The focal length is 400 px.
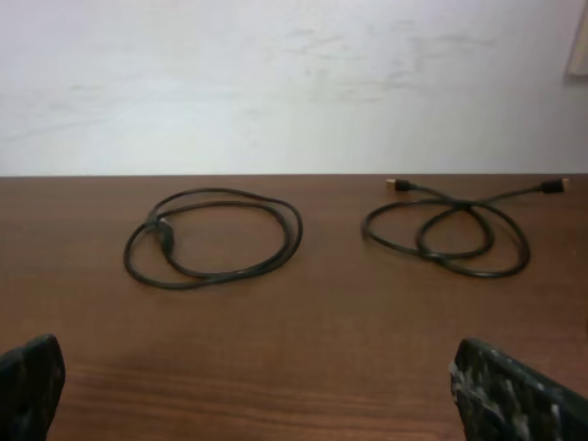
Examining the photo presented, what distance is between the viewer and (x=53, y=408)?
3.41 inches

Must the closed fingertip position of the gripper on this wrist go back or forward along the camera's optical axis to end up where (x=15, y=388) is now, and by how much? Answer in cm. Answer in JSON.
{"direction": "back", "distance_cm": 2.2}

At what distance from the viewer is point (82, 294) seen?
1.251 ft

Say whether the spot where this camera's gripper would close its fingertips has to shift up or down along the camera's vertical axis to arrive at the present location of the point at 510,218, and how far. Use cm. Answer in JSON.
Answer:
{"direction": "up", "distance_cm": 3.7}

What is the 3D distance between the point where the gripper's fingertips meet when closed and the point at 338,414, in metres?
0.21

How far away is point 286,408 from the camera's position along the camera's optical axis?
27.7 cm

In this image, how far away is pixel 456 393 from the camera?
0.321 ft

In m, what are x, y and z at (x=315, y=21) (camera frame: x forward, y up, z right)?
(0.522, 0.261, 0.027)

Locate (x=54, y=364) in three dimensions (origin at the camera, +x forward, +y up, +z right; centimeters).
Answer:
(8.7, -3.3, -5.5)

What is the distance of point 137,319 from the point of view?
0.35 meters

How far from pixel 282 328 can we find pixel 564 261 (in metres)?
0.30

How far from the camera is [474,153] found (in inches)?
23.62

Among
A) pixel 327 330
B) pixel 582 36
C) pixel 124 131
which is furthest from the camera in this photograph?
pixel 124 131

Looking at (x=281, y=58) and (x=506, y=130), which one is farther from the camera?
(x=506, y=130)

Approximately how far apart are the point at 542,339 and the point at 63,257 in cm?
47.9

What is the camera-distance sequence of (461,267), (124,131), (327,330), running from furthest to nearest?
(124,131) → (461,267) → (327,330)

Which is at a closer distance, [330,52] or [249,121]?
[330,52]

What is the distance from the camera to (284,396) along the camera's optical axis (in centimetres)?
28.5

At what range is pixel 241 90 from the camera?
56.8 cm

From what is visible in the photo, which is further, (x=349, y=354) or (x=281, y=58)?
(x=281, y=58)

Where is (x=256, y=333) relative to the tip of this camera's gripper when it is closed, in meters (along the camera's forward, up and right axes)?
(0.244, -0.062, -0.024)

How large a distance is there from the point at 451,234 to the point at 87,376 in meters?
0.40

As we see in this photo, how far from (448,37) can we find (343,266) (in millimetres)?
336

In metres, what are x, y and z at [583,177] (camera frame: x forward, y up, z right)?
(0.600, 0.062, 0.411)

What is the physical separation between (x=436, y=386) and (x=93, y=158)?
0.59 metres

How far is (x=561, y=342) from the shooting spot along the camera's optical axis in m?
0.33

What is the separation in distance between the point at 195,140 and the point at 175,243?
210 mm
